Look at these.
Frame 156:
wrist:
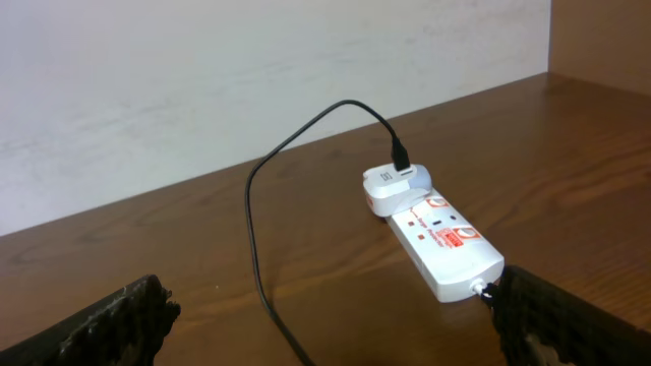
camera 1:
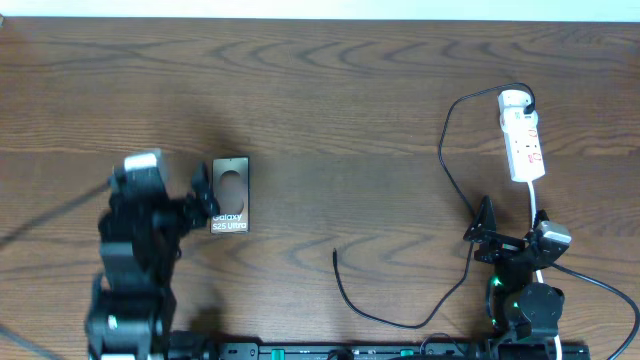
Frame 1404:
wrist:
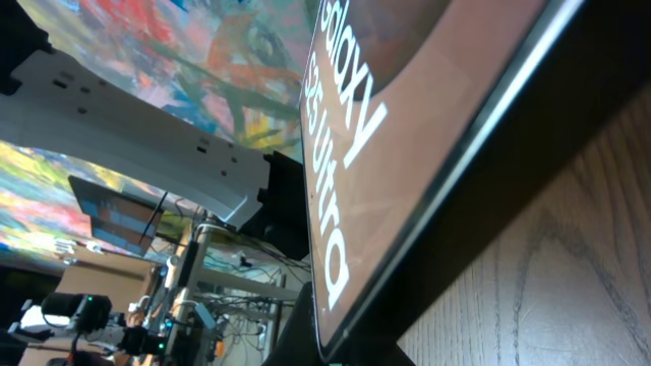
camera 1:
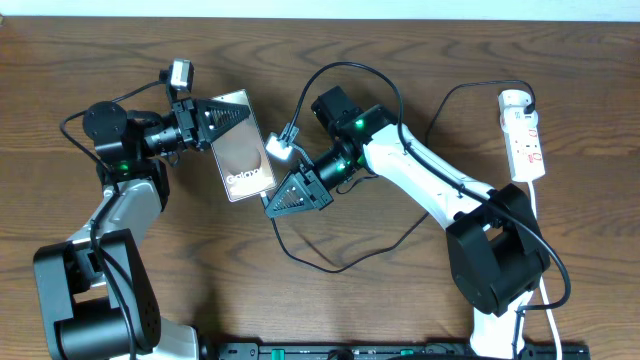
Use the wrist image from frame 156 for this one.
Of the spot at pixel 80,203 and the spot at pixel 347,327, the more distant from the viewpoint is the spot at pixel 80,203.
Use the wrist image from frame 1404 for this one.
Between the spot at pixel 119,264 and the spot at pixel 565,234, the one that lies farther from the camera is the spot at pixel 119,264.
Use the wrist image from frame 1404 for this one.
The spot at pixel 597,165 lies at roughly 0.226 m from the camera.
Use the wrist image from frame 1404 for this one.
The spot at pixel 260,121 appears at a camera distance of 1.193 m.
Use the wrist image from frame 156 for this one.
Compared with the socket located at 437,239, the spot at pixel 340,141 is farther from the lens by 0.289 m.
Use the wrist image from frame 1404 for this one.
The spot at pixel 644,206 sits 0.197 m from the camera.
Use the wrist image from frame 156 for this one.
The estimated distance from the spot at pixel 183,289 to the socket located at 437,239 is 0.275 m.
